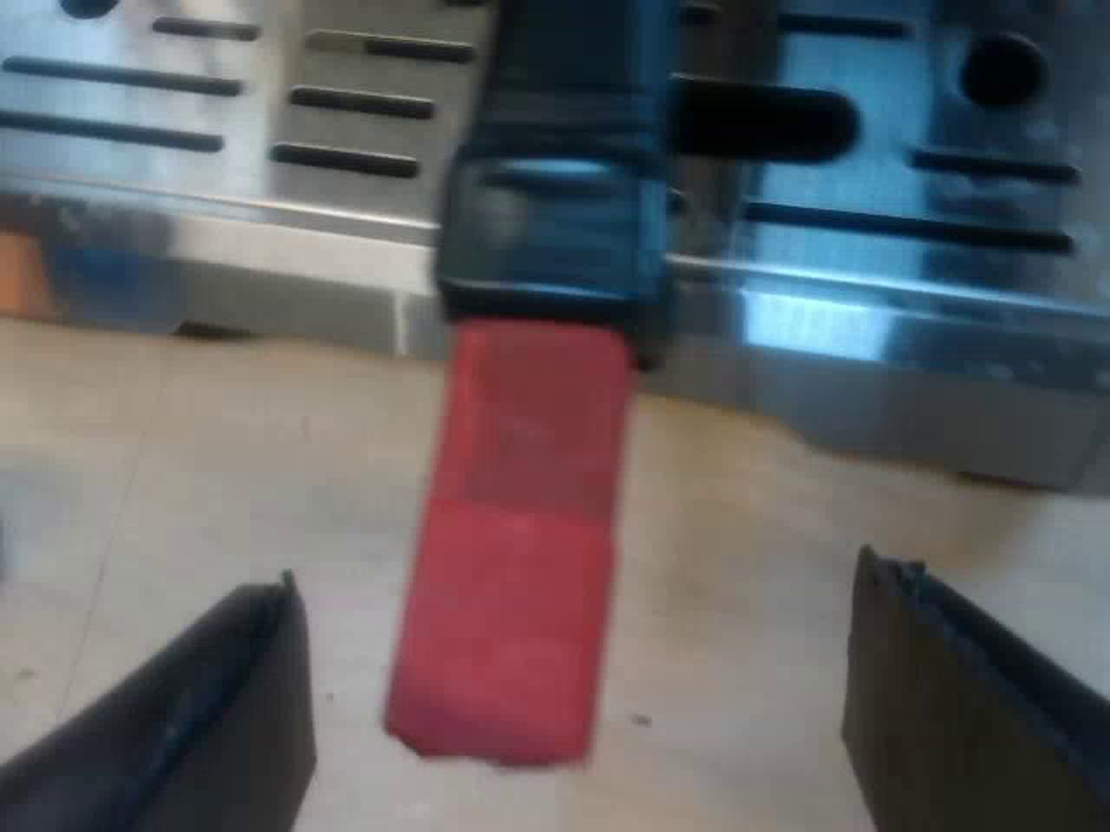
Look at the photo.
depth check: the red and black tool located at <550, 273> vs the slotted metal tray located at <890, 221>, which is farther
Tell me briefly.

It's the slotted metal tray.

